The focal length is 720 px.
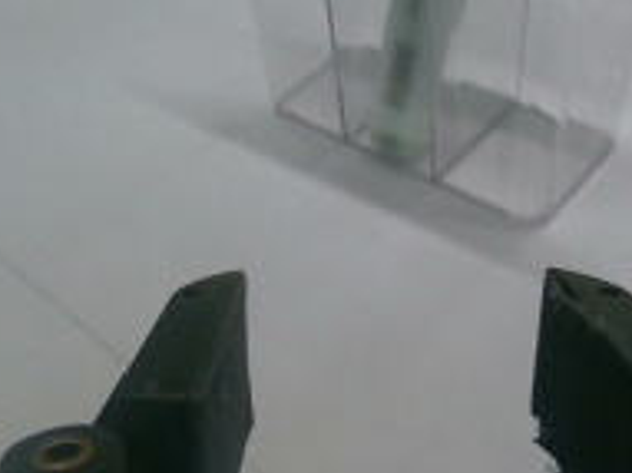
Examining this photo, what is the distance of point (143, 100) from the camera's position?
0.323 metres

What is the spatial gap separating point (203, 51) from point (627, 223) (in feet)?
0.679

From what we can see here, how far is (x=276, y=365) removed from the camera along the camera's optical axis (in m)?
0.214

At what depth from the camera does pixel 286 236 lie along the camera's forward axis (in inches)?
9.92

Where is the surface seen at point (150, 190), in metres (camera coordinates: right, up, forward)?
(-0.063, 0.017, 0.280)

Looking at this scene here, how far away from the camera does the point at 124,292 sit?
0.244 meters

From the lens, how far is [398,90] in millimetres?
245

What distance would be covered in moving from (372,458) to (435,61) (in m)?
0.121

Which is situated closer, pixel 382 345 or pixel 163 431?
pixel 163 431

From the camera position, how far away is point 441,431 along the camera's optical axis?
0.192 m

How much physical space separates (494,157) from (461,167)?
0.052 feet

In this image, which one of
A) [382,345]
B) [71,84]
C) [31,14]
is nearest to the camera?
[382,345]

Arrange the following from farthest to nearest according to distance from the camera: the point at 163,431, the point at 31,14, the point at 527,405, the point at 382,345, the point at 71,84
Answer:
the point at 31,14 > the point at 71,84 > the point at 382,345 > the point at 527,405 > the point at 163,431

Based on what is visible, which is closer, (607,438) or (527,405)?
(607,438)

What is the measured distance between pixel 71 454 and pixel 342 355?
150 millimetres

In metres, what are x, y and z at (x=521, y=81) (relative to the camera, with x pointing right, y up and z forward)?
(0.059, 0.045, 0.210)

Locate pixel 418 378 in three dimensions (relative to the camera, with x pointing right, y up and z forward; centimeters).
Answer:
(3.0, -4.1, 20.5)

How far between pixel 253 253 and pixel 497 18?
0.108m

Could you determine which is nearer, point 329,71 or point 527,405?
point 527,405

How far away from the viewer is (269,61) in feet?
0.944

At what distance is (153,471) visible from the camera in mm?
73

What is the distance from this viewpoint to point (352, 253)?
243mm

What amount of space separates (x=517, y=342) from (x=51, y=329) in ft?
0.489
